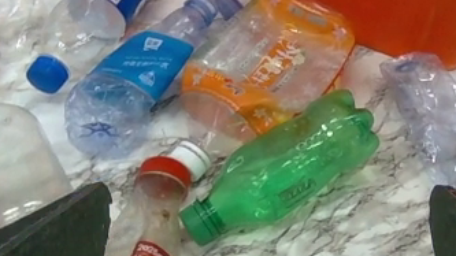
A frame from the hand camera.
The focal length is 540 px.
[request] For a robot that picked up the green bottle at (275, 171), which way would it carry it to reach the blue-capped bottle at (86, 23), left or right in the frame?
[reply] Left.
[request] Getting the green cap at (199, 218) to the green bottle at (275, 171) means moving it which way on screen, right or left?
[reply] Right.
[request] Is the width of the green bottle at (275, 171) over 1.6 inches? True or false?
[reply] True.
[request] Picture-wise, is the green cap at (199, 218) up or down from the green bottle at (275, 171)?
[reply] Down.
